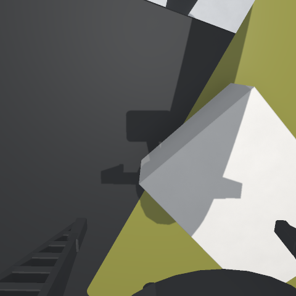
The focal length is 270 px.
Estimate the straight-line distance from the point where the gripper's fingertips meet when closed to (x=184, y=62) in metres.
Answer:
0.28

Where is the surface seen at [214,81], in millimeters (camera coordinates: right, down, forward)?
(93, -93, 373)

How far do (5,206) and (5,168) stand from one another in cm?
6.7

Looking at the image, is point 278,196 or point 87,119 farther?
point 87,119

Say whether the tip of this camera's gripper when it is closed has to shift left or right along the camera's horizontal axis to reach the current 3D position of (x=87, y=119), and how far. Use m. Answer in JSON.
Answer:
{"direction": "left", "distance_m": 0.105}

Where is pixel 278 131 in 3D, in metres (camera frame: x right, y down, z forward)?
(0.144, -0.018, 0.300)

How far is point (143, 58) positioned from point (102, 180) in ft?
0.63

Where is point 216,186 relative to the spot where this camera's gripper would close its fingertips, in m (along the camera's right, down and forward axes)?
(0.063, 0.005, 0.175)

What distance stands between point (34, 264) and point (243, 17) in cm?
133.3

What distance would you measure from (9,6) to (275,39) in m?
0.35

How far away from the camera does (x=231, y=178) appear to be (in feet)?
1.03

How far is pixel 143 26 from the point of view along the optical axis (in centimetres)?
35.5

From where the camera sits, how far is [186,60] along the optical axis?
36.6 centimetres

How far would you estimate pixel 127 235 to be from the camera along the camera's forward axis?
1.452 feet

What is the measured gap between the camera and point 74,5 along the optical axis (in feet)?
1.14

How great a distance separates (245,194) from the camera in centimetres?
32.1

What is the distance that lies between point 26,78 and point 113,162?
171 millimetres

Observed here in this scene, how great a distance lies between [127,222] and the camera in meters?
0.44

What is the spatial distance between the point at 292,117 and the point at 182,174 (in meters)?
0.19

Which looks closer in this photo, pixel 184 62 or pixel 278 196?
pixel 278 196

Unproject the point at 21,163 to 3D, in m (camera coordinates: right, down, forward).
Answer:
(-0.195, 0.023, 0.410)

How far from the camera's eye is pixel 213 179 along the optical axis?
31.6cm

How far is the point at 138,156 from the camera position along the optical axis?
40.5 cm
